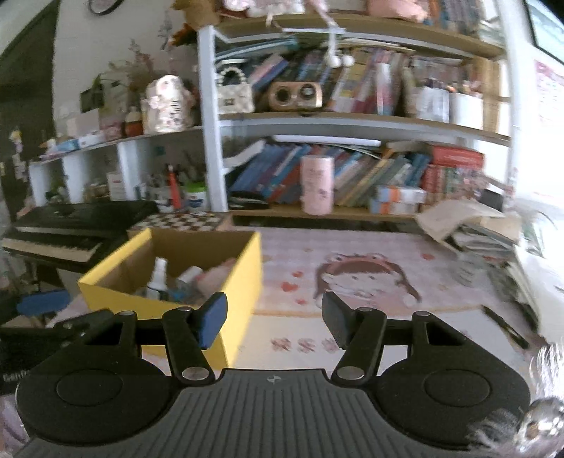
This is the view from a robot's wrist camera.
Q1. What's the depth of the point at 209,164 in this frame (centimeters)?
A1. Its depth is about 71.3cm.

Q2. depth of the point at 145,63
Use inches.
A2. Somewhere near 29.5in.

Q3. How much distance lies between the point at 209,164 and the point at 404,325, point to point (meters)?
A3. The distance is about 0.711m.

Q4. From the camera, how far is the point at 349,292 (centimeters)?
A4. Its depth is about 46.5cm.

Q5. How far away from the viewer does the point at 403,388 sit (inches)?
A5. Maybe 1.9in.

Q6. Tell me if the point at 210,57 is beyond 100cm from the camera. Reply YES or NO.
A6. NO

